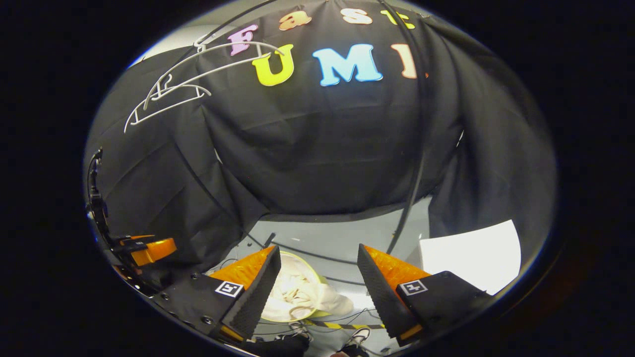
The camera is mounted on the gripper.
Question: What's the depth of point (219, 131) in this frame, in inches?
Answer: about 35 in

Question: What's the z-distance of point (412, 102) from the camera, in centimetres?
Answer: about 68 cm

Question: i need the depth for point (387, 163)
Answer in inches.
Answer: about 38 in

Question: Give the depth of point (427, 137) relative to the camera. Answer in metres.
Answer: about 0.80 m

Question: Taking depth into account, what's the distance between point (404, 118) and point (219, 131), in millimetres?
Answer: about 1183 mm

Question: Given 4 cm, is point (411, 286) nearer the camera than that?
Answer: no

